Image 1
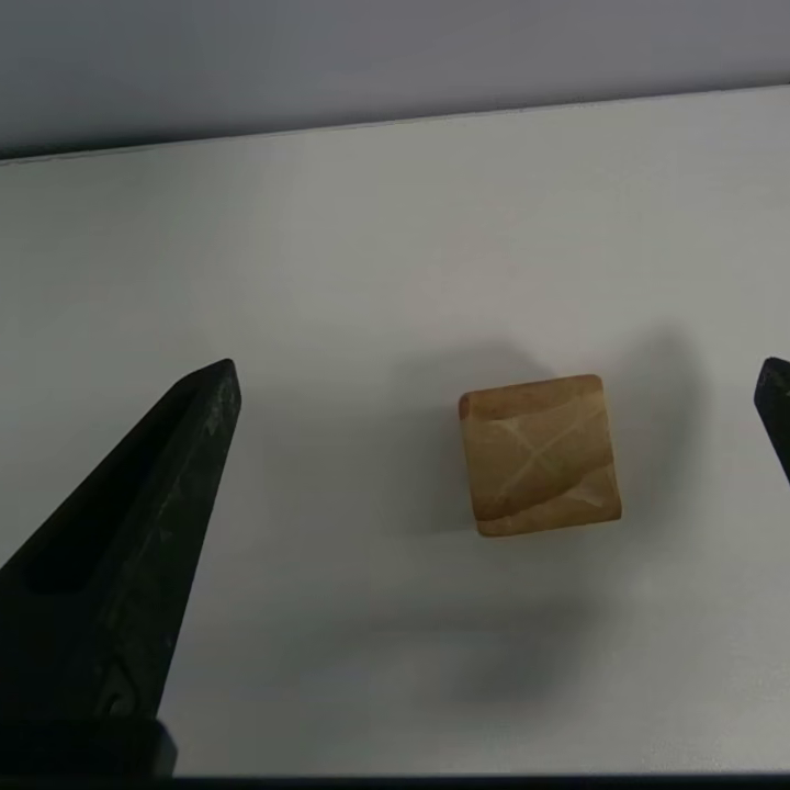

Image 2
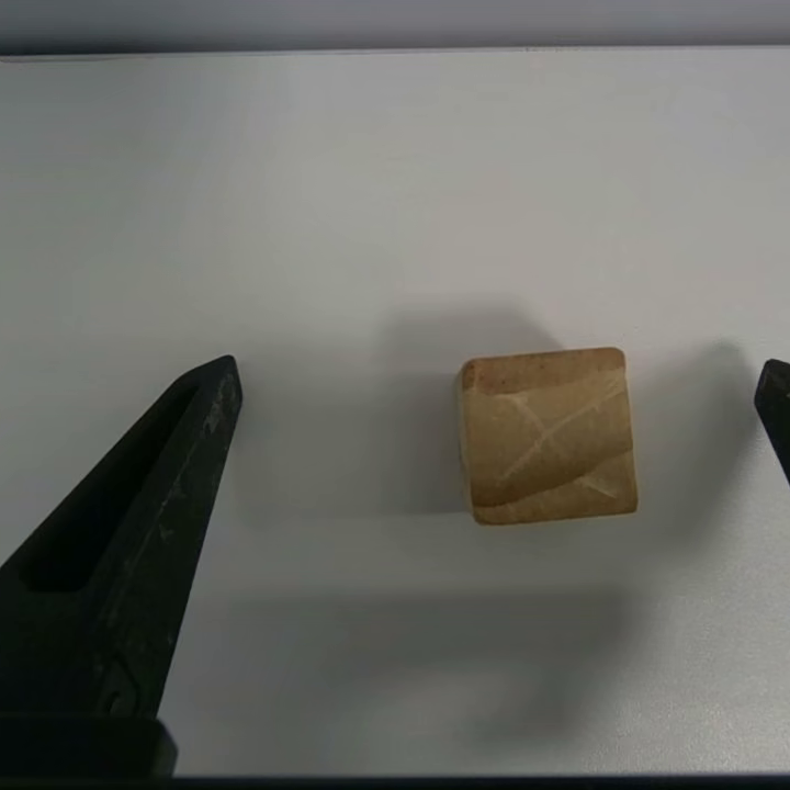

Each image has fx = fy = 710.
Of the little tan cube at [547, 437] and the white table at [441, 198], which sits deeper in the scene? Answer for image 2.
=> The white table is deeper.
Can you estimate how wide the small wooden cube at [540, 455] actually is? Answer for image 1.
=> Around 2.6 centimeters across.
